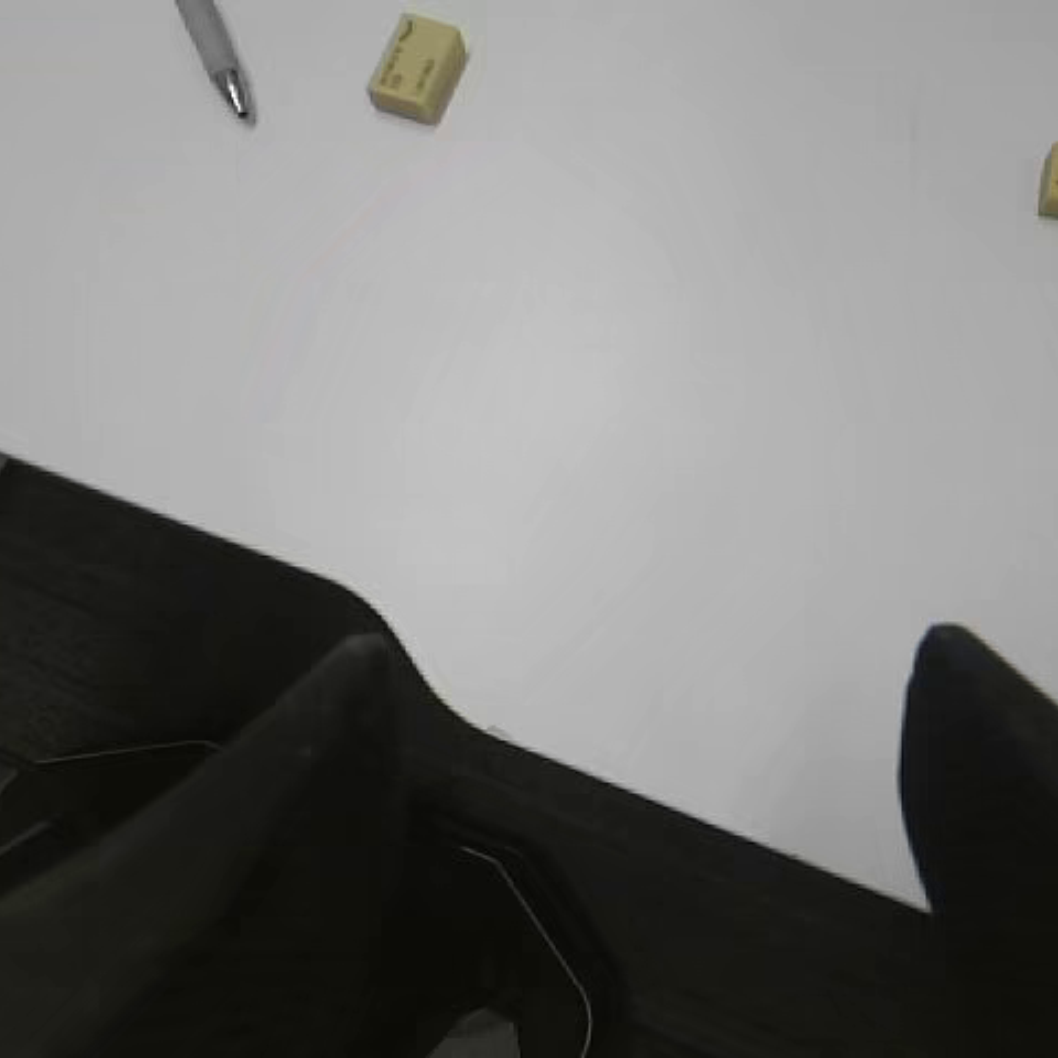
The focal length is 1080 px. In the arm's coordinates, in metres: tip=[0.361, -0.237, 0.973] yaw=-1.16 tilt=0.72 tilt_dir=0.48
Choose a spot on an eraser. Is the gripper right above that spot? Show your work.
Eraser: pixel (426, 56)
Going straight down, the gripper lands at: (688, 772)
Gap right in the image ~ -0.081 m
Gap up in the image ~ 0.232 m
Image right, in the arm's axes = (cos(yaw), sin(yaw)) = (cos(-1.16), sin(-1.16)) = (0.399, -0.917)
Image up, in the arm's axes = (-sin(yaw), cos(yaw)) = (0.917, 0.399)
Move = gap right * image right + gap up * image up = -0.081 * (0.399, -0.917) + 0.232 * (0.917, 0.399) = (0.180, 0.167) m
Goal = tip + move = (0.361, -0.237) + (0.180, 0.167) = (0.541, -0.070) m
Distance to move = sqrt(0.180**2 + 0.167**2) = 0.246 m
Lined up (within 0.02 m)? 0.246 >= 0.02, so no
